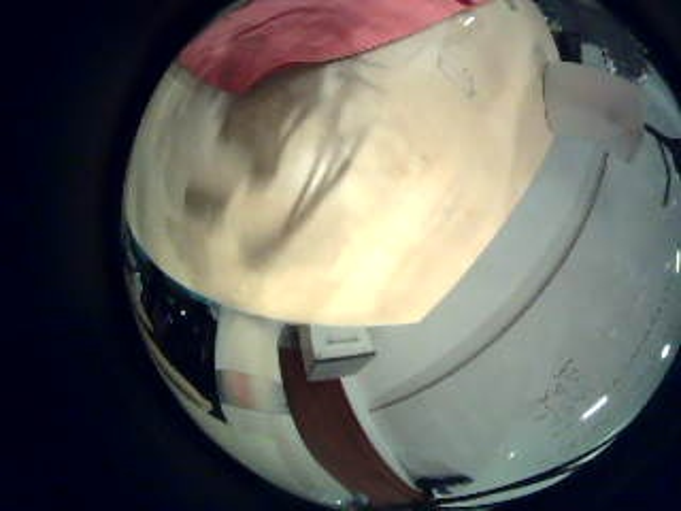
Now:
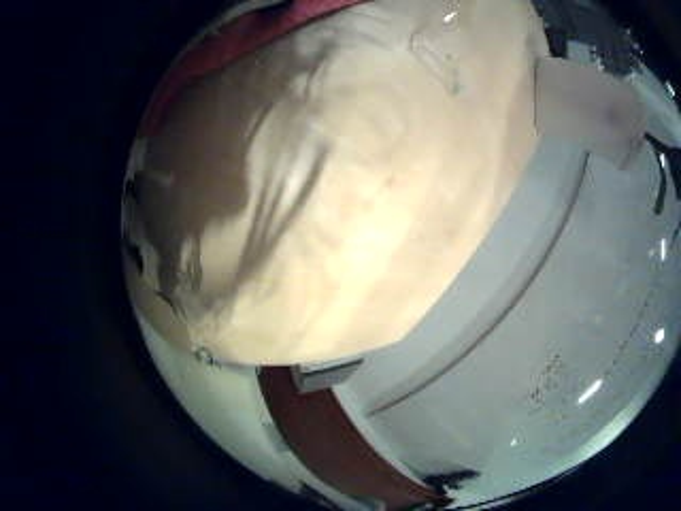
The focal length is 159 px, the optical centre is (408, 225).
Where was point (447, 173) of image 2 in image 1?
[466, 164]
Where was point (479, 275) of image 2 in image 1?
[498, 274]
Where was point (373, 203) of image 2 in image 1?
[407, 183]
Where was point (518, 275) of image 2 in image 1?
[536, 275]
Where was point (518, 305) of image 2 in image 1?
[534, 305]
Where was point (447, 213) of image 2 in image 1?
[466, 199]
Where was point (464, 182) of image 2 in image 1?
[481, 172]
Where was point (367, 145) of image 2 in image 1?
[405, 138]
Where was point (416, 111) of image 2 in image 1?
[440, 114]
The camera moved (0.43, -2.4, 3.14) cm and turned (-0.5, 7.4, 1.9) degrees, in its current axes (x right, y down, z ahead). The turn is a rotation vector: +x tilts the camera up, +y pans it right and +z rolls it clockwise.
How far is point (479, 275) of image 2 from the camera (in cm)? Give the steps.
Match in image 1: (498, 274)
Lens distortion: too large to triangulate
Estimated depth ~ 68.2 cm
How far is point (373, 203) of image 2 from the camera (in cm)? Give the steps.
Match in image 1: (407, 183)
Lens distortion: small
With the camera's turn undone = (407, 183) rotated by (0.5, -7.4, -1.9) degrees = (385, 181)
Parallax in y = 181 - 203 = -22 px
Pixels from centre = 181 - 225 = -44 px
Depth = (focal length * move down - pixels from centre * move ahead) / parallax = (159 * (-2.4) - (-44) * 3.14) / (-22) = (-381.6 - (-138.16)) / (-22) = -243.44 / (-22) = 11.1 cm
